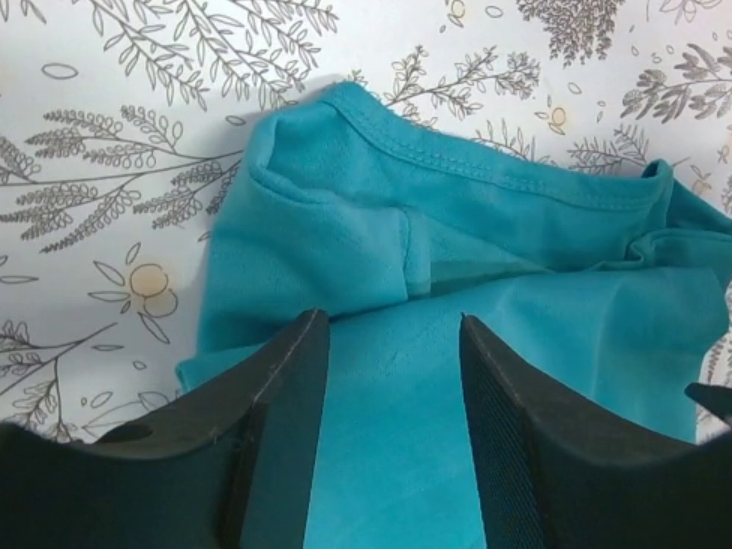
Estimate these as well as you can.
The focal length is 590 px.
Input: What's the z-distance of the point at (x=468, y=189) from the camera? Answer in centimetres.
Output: 21.7 cm
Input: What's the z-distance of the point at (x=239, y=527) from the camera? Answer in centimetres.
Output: 7.0 cm
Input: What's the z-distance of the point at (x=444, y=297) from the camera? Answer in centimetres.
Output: 20.6 cm
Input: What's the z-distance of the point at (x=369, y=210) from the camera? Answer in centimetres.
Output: 18.4 cm
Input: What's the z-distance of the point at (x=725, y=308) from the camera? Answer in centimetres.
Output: 25.8 cm
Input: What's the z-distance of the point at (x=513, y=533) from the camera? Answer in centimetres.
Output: 7.7 cm
